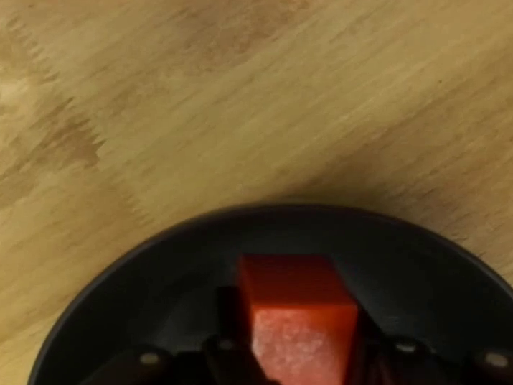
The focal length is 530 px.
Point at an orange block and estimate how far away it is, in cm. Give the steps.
Pixel: (300, 304)
Opposite edges: (250, 329), (354, 329)
Size in pixels = 354 - 250 = 104 px
True size ≈ 2.8 cm
Depth = focal length * true size / size in pixels = 530 * 2.8 / 104 = 14.3 cm
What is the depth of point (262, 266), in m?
0.164
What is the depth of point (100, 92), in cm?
19.5
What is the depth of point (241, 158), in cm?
20.1
